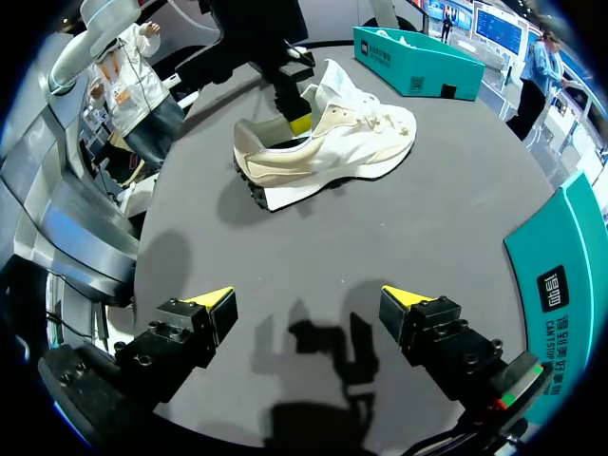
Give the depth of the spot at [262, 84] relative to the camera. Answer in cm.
Its depth is about 52.0 centimetres.
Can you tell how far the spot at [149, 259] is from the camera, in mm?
I'd say 266 millimetres.
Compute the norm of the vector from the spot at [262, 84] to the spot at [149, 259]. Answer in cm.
57.1 centimetres or so.
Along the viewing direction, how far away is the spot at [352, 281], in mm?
Roughly 217 millimetres from the viewpoint.
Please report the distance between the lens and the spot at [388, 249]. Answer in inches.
I'd estimate 9.0 inches.
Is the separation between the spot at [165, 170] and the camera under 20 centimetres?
nope
